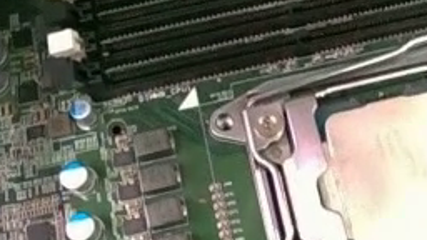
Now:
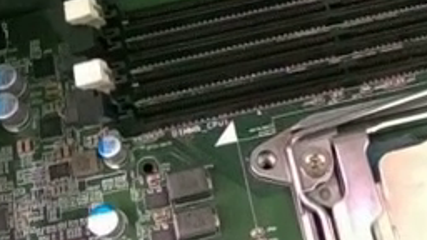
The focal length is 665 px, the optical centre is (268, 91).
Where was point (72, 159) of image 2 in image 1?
[48, 121]
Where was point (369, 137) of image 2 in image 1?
[317, 101]
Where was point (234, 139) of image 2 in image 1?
[195, 103]
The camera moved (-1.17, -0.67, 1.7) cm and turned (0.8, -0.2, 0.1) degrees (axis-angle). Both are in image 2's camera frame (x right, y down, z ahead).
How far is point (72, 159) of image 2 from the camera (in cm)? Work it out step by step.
In image 1: (48, 121)
Lens distortion: small
Without the rotation = (48, 121) rotated by (-0.8, 0.2, -0.1) degrees = (50, 131)
Shift in y = 131 - 159 = -28 px
Pixels from centre = 131 - 91 = 40 px
Depth = (focal length · move down - pixels from centre · move ahead) / shift = (665 · (-0.67) - 40 · 1.7) / (-28) = (-445.55 - 68) / (-28) = -513.55 / (-28) = 18.3 cm
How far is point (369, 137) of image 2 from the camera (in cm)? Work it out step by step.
In image 1: (317, 101)
Lens distortion: small
Without the rotation = (317, 101) rotated by (-0.8, 0.2, -0.1) degrees = (319, 110)
Shift in x = 319 - 369 = -50 px
Pixels from centre = 319 - 268 = 51 px
Depth = (focal length · move right - pixels from centre · move ahead) / shift = (665 · (-1.17) - 51 · 1.7) / (-50) = (-778.05 - 86.7) / (-50) = -864.75 / (-50) = 17.3 cm
